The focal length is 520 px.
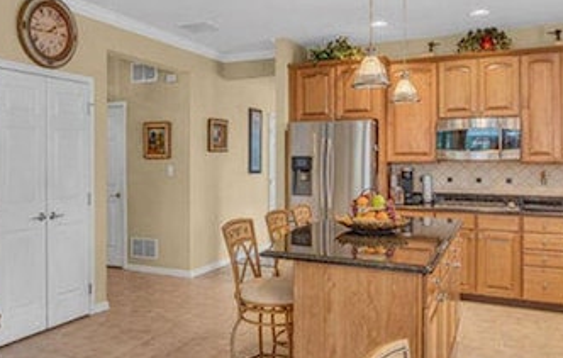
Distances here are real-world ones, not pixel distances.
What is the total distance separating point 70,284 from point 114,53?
2.08 metres

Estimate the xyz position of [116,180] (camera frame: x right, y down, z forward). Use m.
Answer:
(-2.06, 0.01, 6.37)

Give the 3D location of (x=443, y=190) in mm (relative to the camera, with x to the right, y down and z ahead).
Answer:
(1726, 115, 5786)

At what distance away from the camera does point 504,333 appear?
428cm

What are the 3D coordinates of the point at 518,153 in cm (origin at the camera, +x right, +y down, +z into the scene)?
(223, -25, 514)

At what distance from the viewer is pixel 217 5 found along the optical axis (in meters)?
4.38

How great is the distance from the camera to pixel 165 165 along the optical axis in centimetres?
606

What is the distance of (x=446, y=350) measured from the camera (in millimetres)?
3186

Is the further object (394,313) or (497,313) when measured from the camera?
(497,313)

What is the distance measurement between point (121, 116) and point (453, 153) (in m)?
3.85

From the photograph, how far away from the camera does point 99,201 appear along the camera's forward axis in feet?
15.0

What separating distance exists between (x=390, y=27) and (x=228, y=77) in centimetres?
218

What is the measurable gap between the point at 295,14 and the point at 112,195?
3264 millimetres

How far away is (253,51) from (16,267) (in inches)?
144

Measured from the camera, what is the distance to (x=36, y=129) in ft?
12.7

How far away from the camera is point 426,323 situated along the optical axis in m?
2.44

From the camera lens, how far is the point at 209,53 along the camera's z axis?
612 centimetres

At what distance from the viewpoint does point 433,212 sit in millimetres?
5142

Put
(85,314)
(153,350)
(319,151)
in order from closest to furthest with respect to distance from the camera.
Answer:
(153,350), (85,314), (319,151)

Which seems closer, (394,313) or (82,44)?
(394,313)

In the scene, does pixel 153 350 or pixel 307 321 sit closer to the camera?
pixel 307 321

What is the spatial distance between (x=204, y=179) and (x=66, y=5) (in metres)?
2.70

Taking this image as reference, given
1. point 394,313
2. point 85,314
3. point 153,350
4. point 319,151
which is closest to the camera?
point 394,313
